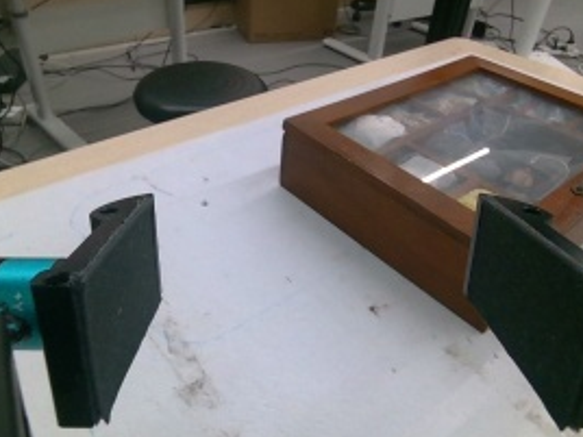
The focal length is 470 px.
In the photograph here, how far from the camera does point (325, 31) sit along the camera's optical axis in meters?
2.721

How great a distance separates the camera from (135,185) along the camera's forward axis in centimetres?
38.2

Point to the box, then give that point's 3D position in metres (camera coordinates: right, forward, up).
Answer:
[377, 192], at (0.056, 0.311, 0.017)

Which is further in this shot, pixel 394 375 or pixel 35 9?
pixel 35 9

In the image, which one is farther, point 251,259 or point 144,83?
point 144,83

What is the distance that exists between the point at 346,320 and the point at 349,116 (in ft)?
0.568

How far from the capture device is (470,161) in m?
0.349

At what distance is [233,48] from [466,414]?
251.9 cm

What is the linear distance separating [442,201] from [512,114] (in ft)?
0.591

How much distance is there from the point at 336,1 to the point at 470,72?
7.870ft

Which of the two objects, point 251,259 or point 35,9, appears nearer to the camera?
point 251,259

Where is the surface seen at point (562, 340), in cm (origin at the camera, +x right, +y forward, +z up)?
(4.4, 7.8, -2.0)

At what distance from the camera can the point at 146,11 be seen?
1.764m

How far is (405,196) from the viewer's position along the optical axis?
29.4 centimetres

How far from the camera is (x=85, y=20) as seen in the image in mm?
1625

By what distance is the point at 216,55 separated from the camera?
95.44 inches

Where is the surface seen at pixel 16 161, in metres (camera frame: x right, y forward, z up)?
(-0.914, 1.517, 0.188)

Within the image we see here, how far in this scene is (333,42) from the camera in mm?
2629
